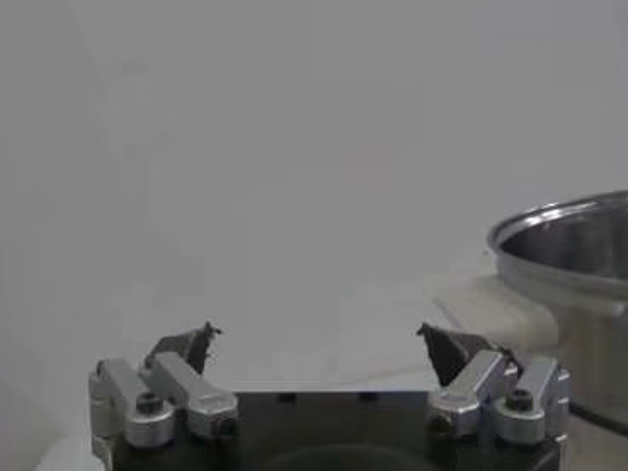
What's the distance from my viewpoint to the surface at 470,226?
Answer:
70.9 cm
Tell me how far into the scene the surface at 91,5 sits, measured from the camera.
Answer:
57.9 cm
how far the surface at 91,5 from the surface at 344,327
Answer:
47.2 cm
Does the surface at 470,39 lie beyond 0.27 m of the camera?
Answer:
Yes
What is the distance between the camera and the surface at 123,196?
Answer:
62.5 cm
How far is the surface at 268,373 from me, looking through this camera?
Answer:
70.0 cm
